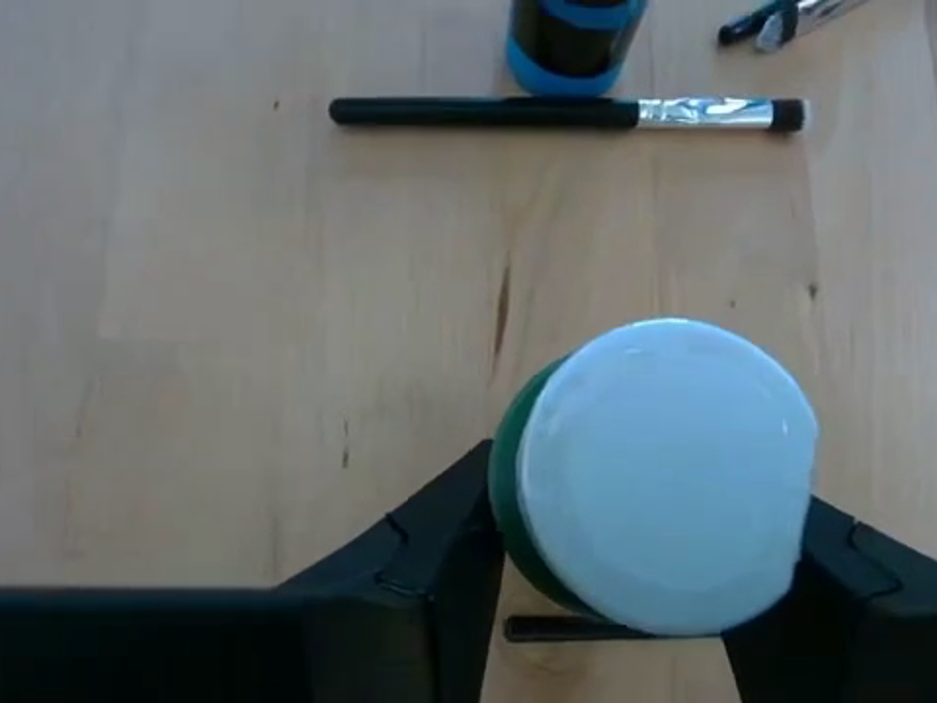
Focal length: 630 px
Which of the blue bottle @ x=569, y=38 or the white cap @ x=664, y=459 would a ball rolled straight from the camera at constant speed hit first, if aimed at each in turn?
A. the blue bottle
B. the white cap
B. the white cap
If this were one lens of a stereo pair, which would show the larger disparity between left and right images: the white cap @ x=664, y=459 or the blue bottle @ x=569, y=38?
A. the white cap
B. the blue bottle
A. the white cap
